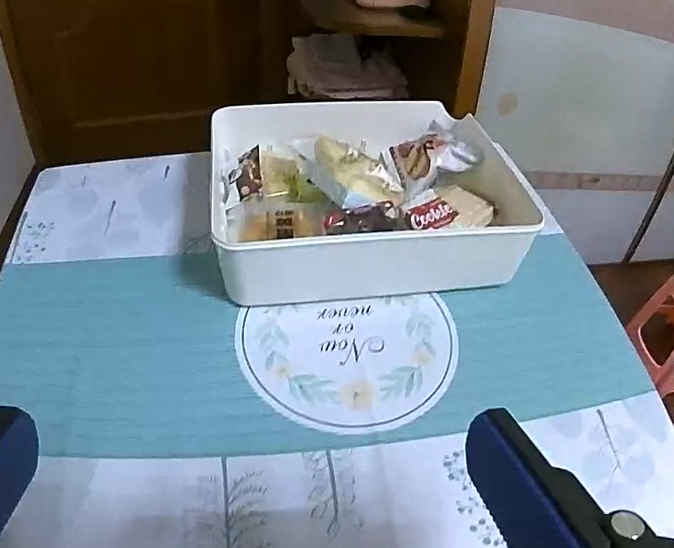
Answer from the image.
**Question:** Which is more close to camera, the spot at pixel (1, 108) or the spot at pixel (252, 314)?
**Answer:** the spot at pixel (252, 314)

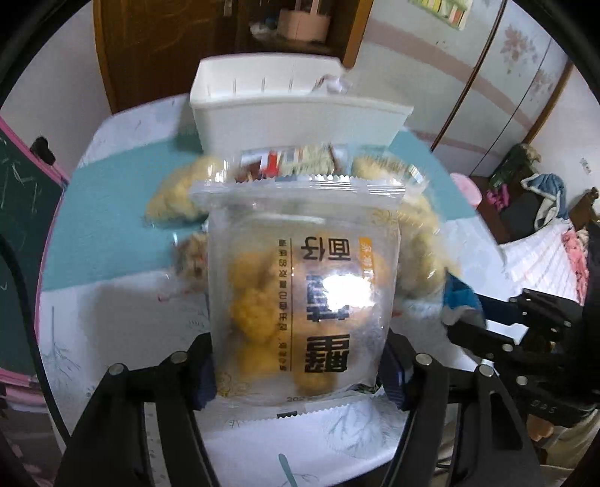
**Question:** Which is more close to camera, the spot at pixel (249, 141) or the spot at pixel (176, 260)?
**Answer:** the spot at pixel (176, 260)

